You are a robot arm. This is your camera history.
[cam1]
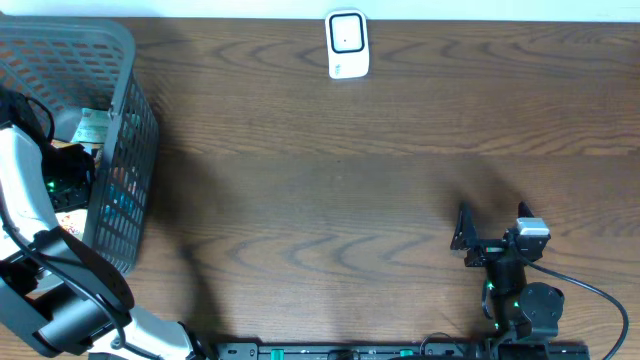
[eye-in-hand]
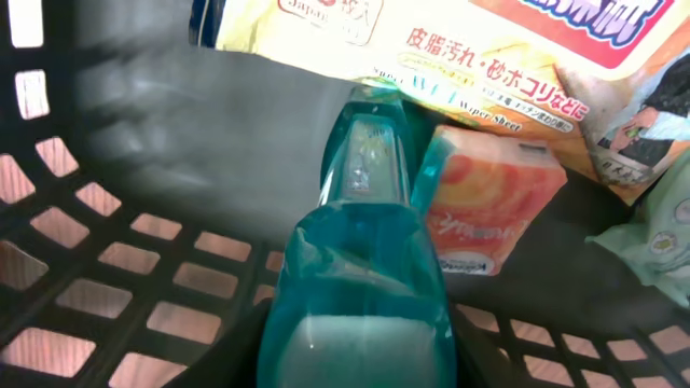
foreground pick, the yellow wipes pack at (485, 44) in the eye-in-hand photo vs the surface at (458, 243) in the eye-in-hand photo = yellow wipes pack at (485, 44) in the eye-in-hand photo
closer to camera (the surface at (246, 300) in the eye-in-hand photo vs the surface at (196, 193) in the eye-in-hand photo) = surface at (246, 300) in the eye-in-hand photo
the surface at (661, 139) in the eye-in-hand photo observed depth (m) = 0.145
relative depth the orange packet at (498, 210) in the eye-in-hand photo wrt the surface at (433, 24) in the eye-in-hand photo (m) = 0.020
